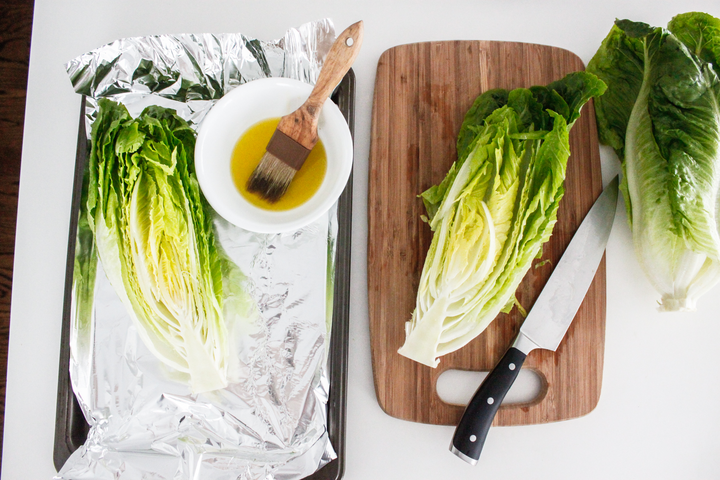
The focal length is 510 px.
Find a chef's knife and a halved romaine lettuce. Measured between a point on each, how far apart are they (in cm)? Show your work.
Chef's knife: pixel (541, 322), depth: about 52.2 cm
Halved romaine lettuce: pixel (493, 210), depth: about 48.8 cm
Difference across the image: about 12.5 cm
Depth difference = 52.2 - 48.8 = 3.4 cm
Total distance = sqrt(difference across the image^2 + depth difference^2) = sqrt(12.5^2 + 3.4^2) = 13.0 cm
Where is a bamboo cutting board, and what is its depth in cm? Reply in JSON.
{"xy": [405, 240], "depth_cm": 54.2}
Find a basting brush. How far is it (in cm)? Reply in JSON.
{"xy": [304, 121], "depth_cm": 47.4}
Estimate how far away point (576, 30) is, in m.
0.59
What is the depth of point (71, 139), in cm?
55.6
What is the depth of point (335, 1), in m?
0.58
